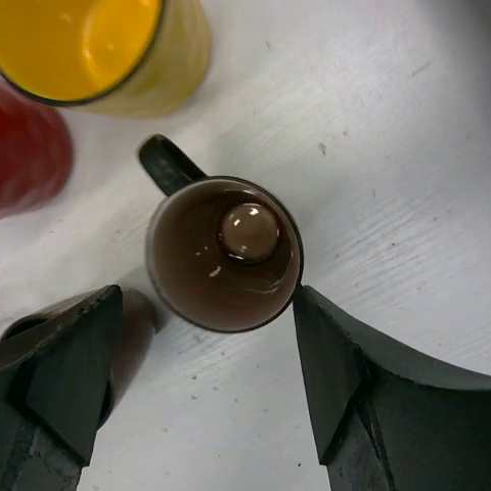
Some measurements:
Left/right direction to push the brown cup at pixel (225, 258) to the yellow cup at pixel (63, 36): left.
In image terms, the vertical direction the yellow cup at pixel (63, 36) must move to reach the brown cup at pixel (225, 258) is down.
